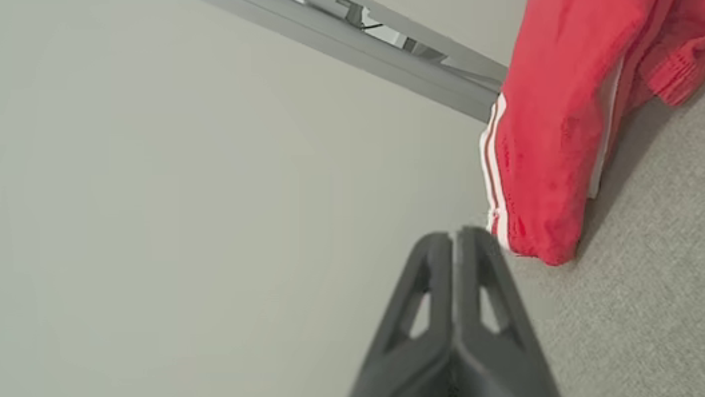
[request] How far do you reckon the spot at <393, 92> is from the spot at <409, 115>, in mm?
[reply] approximately 32 millimetres
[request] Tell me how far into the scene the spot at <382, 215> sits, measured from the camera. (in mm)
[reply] approximately 795 millimetres
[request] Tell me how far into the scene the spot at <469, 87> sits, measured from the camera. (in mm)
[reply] approximately 722 millimetres
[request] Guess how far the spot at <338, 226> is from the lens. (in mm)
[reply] approximately 800 millimetres
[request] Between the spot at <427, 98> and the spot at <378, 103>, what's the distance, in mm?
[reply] approximately 55 millimetres
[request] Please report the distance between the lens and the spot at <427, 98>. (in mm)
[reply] approximately 731 millimetres
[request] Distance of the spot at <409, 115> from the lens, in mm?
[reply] approximately 738 millimetres
